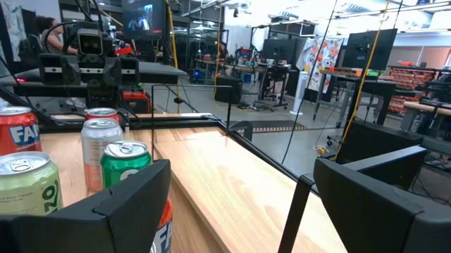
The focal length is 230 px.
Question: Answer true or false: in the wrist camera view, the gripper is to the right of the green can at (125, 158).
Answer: True

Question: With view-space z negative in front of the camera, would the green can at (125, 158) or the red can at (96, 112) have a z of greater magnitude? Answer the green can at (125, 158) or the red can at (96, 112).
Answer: The red can

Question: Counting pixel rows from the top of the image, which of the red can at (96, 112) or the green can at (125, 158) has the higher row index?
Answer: The green can

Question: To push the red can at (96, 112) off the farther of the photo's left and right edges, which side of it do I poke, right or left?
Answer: Left

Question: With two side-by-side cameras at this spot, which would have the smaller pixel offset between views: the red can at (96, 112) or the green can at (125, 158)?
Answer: The red can

